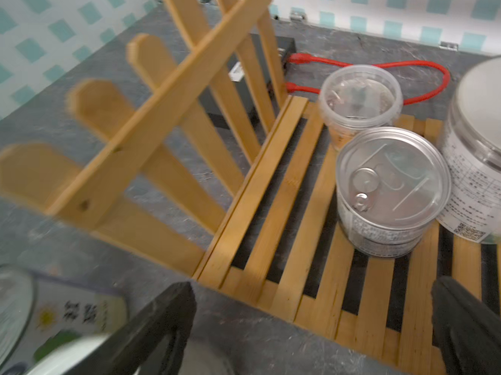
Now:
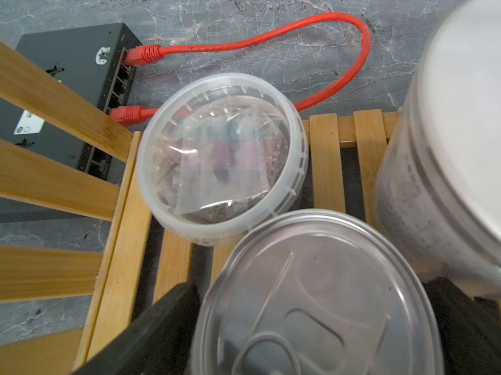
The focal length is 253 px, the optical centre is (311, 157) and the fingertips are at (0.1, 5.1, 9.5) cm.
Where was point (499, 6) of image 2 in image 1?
out of view
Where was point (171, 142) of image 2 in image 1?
[333, 89]
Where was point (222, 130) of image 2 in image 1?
[359, 90]
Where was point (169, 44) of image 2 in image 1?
[315, 56]
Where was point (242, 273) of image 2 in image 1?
[359, 146]
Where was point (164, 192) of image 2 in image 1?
[328, 106]
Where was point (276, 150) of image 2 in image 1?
[385, 106]
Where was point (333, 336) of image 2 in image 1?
[399, 177]
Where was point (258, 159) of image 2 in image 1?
[376, 105]
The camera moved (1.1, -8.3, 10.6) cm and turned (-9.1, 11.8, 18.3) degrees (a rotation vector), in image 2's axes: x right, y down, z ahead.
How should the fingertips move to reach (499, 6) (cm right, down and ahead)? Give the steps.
Same point in image 1: out of view, so can't triangulate
Depth by eye ≈ 7.9 cm
Right of the camera ≈ 5.9 cm
Down from the camera ≈ -4.4 cm
Offset = (right, down, depth) - fingertips = (5.9, -4.4, 7.9) - (0.1, 5.1, 9.5) = (5.8, -9.5, -1.6) cm
Would the fingertips close on that exact spot? no
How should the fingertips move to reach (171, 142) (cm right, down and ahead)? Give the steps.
Same point in image 1: (333, 89)
Lens distortion: small, but non-square pixels can throw off triangulation
Depth by eye ≈ 11.4 cm
Right of the camera = (x - centre x) · depth / focal length = (171 - 311) · 11.4 / 253 = -6.3 cm
Down from the camera = (y - centre y) · depth / focal length = (142 - 157) · 11.4 / 253 = -0.7 cm
Offset = (right, down, depth) - fingertips = (-6.3, -0.7, 11.4) - (0.1, 5.1, 9.5) = (-6.4, -5.8, 1.9) cm
Would the fingertips close on that exact spot? no
